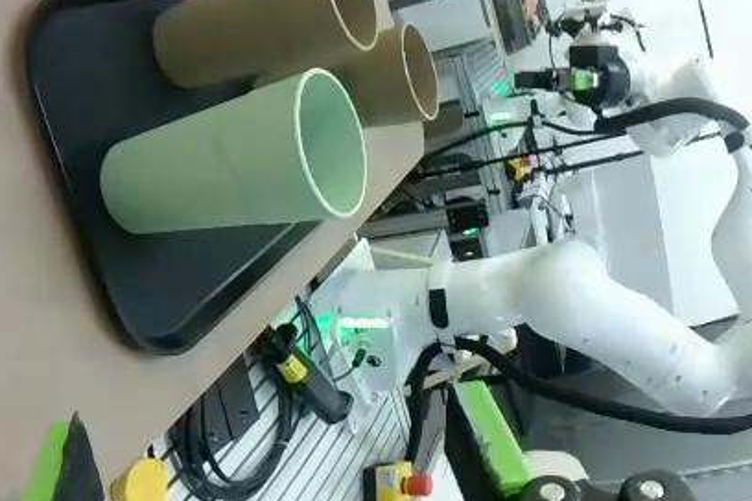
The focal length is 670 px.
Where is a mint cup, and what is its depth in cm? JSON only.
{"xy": [275, 155], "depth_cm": 35.0}
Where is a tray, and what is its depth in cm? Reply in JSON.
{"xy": [98, 85], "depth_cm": 44.7}
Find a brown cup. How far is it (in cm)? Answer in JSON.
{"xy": [292, 15], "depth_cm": 43.5}
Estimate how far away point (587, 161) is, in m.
2.563
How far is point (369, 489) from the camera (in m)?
0.995
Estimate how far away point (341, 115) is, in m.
0.412
